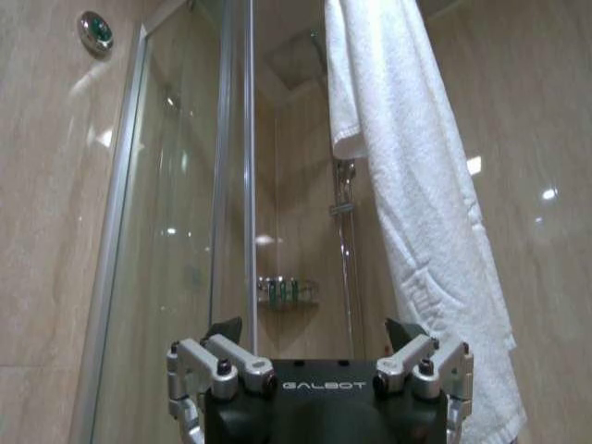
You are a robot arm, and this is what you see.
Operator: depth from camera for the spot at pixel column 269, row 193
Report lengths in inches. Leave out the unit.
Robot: 64.8
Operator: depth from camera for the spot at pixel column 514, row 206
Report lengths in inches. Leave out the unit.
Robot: 43.6
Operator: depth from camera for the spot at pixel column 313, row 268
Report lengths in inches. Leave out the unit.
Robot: 58.8
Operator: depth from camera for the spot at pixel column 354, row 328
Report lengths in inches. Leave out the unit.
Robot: 51.5
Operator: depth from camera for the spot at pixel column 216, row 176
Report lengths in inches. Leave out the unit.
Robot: 26.0
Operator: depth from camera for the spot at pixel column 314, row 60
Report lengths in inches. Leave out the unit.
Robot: 48.7
